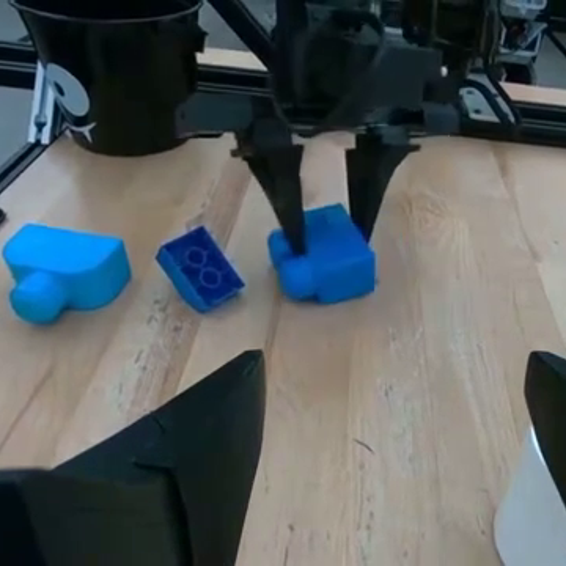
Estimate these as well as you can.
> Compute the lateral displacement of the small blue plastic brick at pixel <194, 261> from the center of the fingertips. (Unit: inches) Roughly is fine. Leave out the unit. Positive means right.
-4
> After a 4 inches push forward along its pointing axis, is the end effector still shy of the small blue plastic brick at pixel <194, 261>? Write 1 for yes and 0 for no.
1
